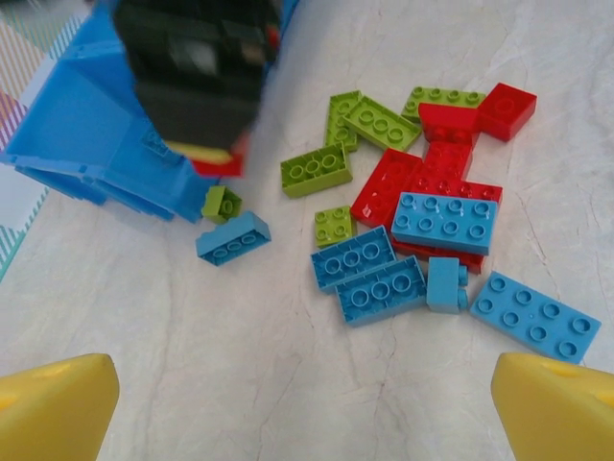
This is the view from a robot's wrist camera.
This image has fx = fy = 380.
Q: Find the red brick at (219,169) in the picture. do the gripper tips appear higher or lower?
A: lower
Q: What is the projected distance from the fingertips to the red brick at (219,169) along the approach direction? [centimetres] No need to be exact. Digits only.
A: 17
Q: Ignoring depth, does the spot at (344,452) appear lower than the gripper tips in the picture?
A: yes
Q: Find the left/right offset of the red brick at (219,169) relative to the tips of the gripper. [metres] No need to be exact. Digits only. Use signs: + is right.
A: -0.05
